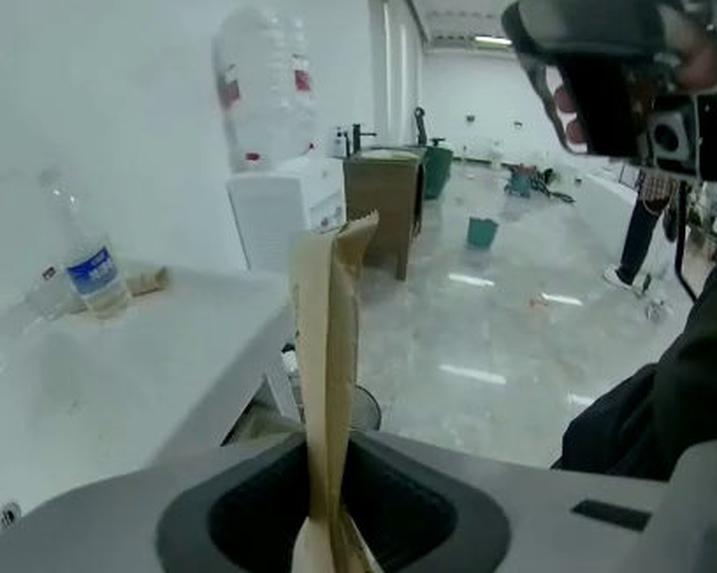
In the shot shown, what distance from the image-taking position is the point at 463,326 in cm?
139.8

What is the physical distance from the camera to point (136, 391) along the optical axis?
0.21m

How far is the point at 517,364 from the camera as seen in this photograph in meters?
1.18

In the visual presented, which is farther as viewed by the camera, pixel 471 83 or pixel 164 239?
pixel 471 83

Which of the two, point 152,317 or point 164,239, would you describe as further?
point 164,239

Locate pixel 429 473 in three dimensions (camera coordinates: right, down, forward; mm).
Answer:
(22, 55, 68)

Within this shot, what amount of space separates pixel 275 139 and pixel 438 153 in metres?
2.64

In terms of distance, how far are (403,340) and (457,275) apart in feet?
2.50

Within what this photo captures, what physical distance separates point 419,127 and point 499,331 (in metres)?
3.51

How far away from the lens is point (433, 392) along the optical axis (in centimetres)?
105.6

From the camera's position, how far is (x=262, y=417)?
1.295ft

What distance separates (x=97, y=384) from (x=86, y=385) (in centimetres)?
1.8

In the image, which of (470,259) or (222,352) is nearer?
(222,352)

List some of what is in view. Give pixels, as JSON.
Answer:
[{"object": "flat tan paper packet", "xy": [333, 368]}, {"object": "sink", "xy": [25, 401]}, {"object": "water bottle", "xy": [92, 278]}]

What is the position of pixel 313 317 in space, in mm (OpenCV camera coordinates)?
(-16, 11, 95)

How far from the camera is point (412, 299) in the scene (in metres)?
1.57

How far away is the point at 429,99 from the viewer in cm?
424.0

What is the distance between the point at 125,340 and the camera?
267 mm
